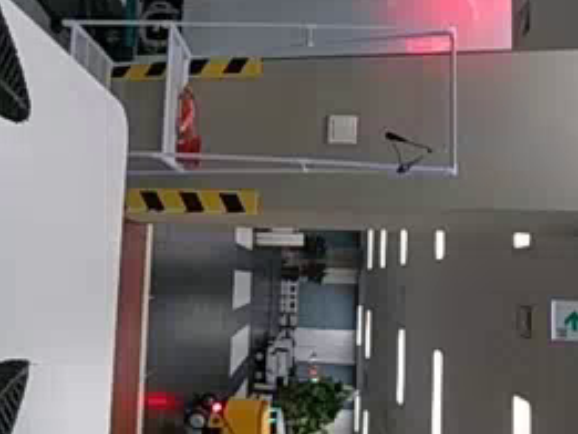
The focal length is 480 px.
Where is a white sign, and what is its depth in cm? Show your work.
Pixel: (576, 328)
Opposite edges: (575, 300), (575, 342)
Size in the image = 342 - 300 = 42 px
Real size ≈ 23.7 cm
Distance = focal length · real size / size in the image = 480 · 23.7 / 42 = 270.9 cm
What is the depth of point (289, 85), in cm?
217.5
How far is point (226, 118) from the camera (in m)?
2.216
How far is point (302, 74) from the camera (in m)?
2.168
